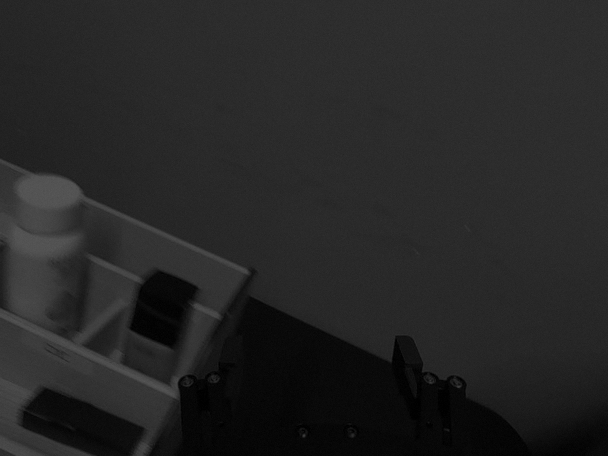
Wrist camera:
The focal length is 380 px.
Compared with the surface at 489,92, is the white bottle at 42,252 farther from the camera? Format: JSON {"estimate": false}
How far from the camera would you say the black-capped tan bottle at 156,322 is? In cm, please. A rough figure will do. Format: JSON {"estimate_cm": 26}
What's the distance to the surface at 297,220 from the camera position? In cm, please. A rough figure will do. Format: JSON {"estimate_cm": 47}
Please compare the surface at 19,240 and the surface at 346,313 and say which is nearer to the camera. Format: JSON {"estimate": "surface at 19,240"}
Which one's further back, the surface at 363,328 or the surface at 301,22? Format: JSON {"estimate": "surface at 363,328"}
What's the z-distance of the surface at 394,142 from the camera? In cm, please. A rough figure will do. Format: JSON {"estimate_cm": 41}
